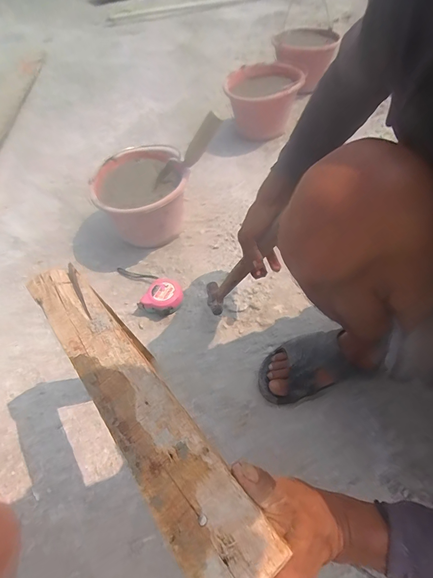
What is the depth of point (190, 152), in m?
0.669
